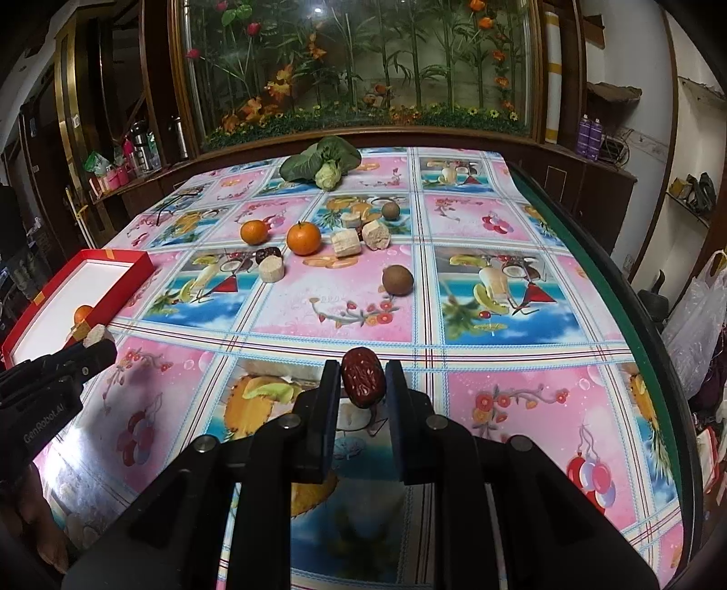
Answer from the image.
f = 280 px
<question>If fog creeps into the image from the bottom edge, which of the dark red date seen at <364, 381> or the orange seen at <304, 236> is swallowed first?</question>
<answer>the dark red date</answer>
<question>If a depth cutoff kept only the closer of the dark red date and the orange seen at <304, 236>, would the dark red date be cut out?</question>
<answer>no</answer>
